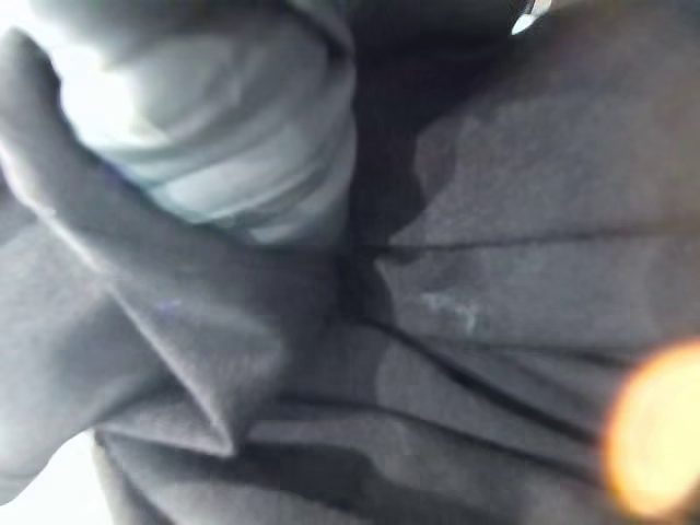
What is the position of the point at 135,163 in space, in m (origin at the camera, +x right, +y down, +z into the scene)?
(-0.036, -0.021, 0.064)

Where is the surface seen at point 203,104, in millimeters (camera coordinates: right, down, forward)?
(-21, -29, 57)

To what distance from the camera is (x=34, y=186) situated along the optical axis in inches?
2.41

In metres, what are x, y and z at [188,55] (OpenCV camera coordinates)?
(-0.022, -0.034, 0.053)

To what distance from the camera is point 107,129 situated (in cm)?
5.9

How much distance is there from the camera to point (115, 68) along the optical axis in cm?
5.2

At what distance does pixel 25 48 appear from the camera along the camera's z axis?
0.06 meters

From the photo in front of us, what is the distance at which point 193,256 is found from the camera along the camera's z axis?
7.2 centimetres

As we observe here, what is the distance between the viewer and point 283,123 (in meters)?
0.07

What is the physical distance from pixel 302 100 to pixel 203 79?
0.060ft

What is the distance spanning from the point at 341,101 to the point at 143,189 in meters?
0.04

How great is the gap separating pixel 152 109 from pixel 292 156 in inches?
1.00

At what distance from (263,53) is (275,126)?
11 mm

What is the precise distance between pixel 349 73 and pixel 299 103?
1.4 centimetres

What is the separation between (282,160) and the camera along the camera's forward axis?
0.228ft

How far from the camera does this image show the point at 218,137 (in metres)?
0.06

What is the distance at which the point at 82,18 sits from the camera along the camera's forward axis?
0.05 metres
